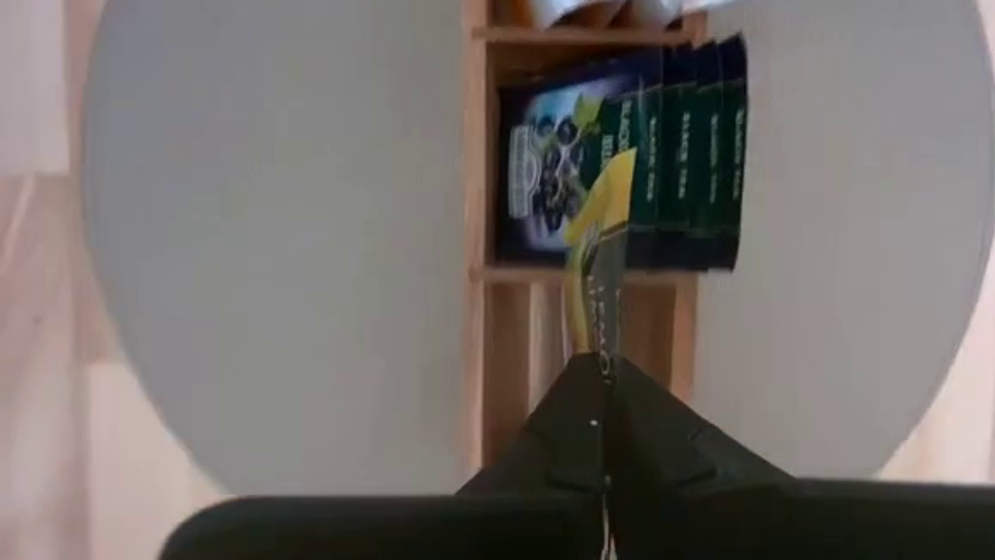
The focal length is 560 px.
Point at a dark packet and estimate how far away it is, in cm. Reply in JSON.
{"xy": [731, 48], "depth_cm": 15.5}
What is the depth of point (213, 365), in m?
0.23
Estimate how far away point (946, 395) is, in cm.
24.1
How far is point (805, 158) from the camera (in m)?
0.23
